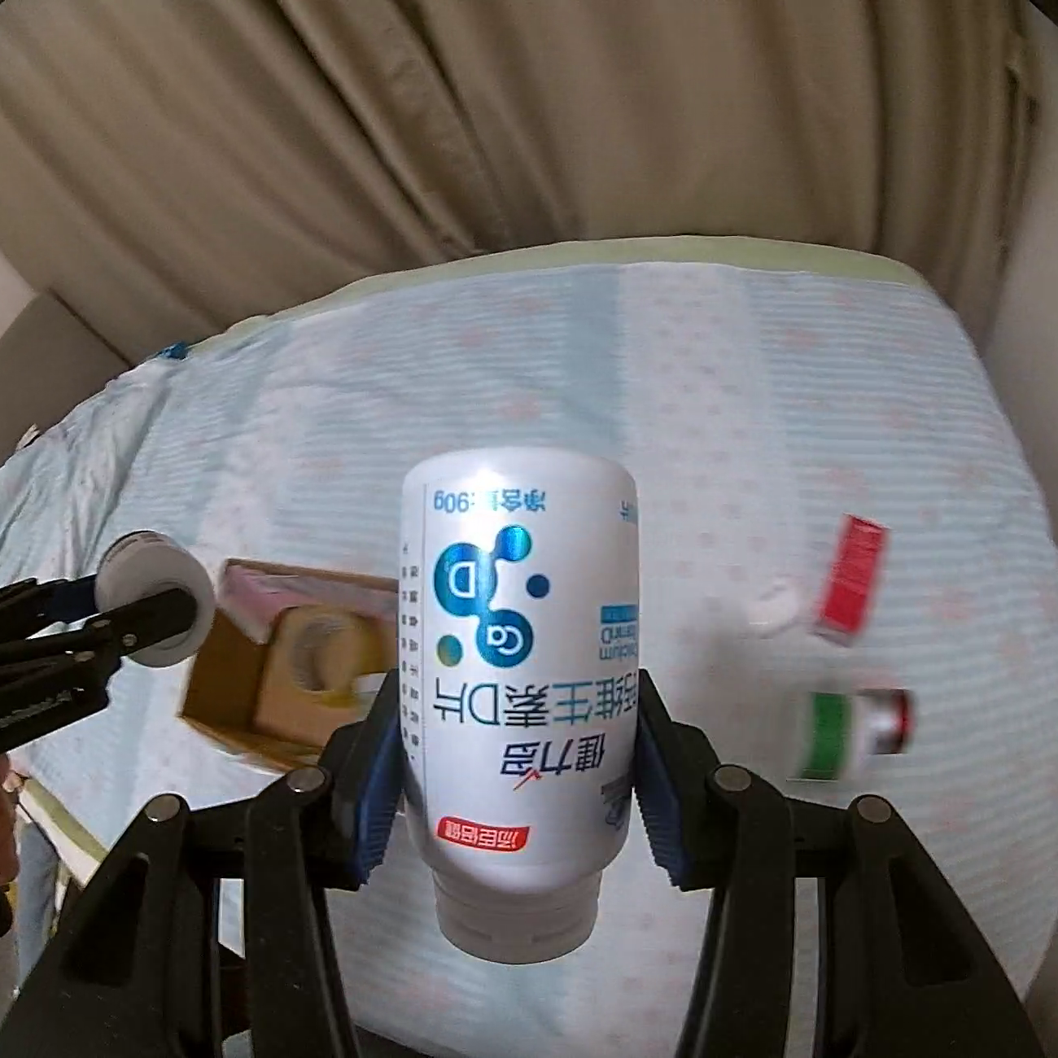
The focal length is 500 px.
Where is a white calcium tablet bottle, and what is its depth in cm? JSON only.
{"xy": [519, 545], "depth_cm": 8.3}
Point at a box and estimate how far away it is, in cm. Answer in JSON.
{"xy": [225, 703], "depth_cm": 44.3}
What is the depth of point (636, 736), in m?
0.097
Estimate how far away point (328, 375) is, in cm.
69.6
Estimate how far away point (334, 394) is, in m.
0.671
